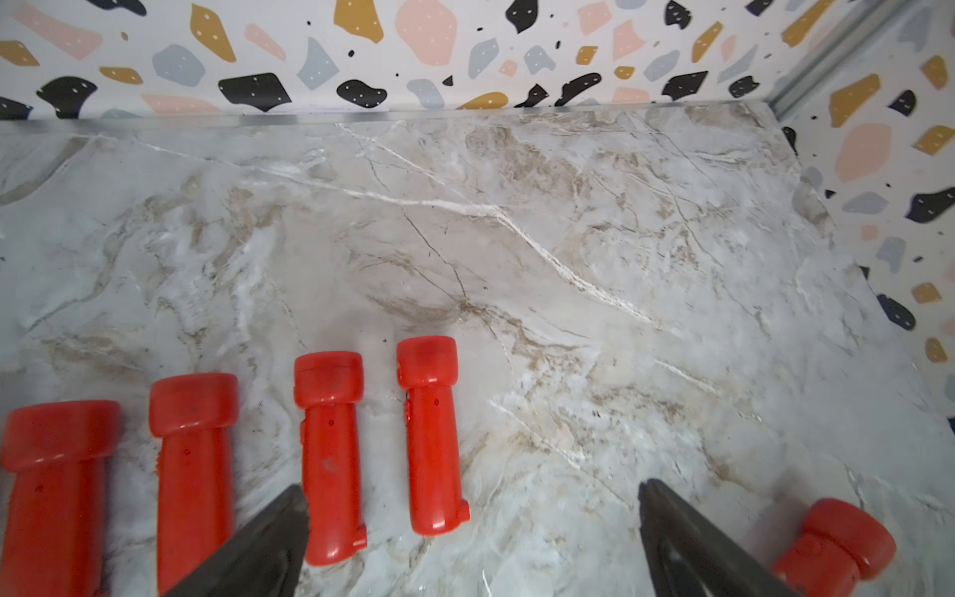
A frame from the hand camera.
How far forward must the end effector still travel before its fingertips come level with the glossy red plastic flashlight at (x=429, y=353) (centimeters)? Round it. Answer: Still 13 cm.
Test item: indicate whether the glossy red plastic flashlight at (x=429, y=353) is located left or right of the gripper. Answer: Left, as far as I can tell.
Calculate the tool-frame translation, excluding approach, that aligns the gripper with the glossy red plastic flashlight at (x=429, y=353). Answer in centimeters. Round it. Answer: Move the gripper 3 cm to the left and 4 cm down.
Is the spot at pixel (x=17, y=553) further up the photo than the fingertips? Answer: No.
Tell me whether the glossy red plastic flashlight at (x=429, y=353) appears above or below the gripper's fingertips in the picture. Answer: In the picture, the glossy red plastic flashlight at (x=429, y=353) is above the gripper's fingertips.
